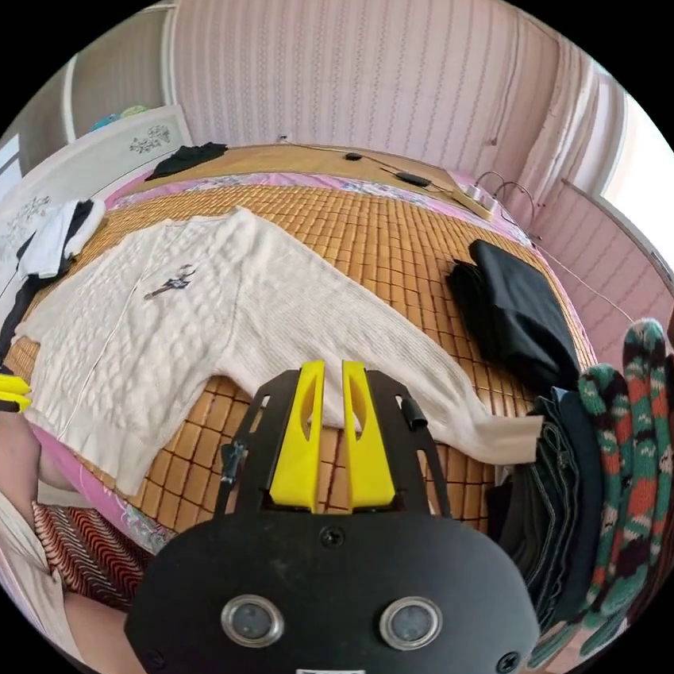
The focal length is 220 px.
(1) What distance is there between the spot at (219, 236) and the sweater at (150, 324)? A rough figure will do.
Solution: 10 in.
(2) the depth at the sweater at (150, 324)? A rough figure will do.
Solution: 11 in.
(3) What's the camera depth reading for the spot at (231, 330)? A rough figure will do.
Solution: 11 in.
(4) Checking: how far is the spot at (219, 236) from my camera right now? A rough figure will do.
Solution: 16 in.
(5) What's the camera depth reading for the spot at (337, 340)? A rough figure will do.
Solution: 12 in.
